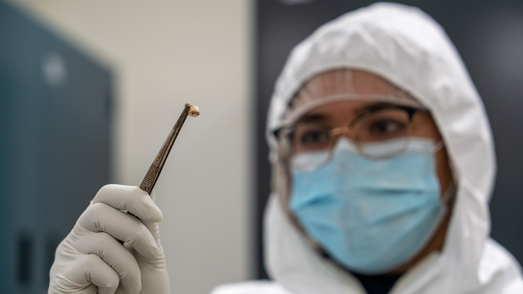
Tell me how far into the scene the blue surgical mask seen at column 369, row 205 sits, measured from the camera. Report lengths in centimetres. Roughly 38.4 centimetres.
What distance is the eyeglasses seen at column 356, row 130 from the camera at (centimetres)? Roughly 39.9 centimetres.
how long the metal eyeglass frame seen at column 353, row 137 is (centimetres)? Roughly 14.1 centimetres.
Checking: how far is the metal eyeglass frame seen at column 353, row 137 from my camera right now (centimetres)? Roughly 39.6 centimetres.
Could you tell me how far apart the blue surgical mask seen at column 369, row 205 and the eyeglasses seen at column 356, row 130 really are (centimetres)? Roughly 7.1 centimetres.
